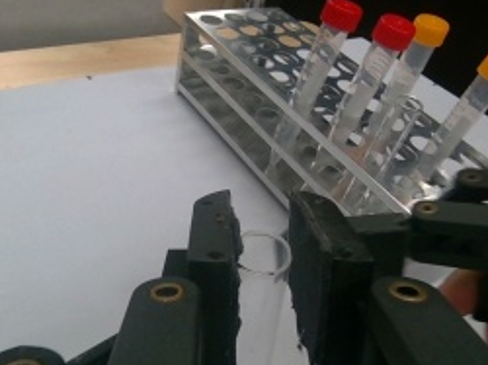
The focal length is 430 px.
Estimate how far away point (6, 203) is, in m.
0.266
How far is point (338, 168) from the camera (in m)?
0.258
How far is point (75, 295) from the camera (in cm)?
23.1
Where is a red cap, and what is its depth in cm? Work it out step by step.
Position in the image: (393, 34)
Opposite edges: (377, 23), (410, 40)
Apparent size = √((410 - 377)² + (40 - 23)²) = 37 px
True size ≈ 2.0 cm
Distance = focal length · true size / apparent size = 430 · 2.0 / 37 = 23.2 cm
